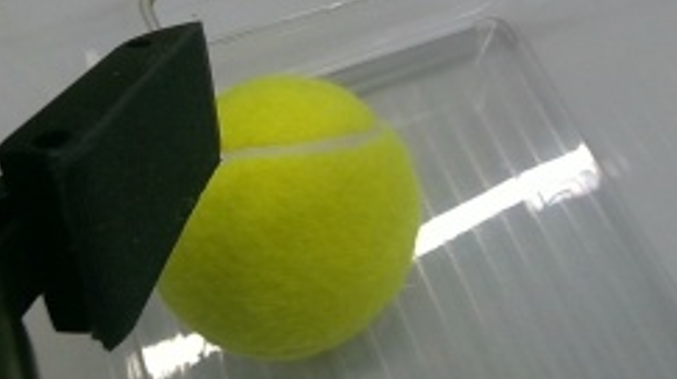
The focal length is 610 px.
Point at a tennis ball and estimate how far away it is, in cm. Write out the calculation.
Pixel: (291, 260)
Edge pixels: (259, 354), (343, 91)
Size in pixels = √((343 − 259)² + (354 − 91)²) = 276 px
Physical size ≈ 6.3 cm
Depth = focal length × physical size / size in pixels = 610 × 6.3 / 276 = 13.9 cm
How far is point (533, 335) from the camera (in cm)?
17.5
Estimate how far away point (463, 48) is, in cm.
22.2
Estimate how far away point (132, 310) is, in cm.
7.5
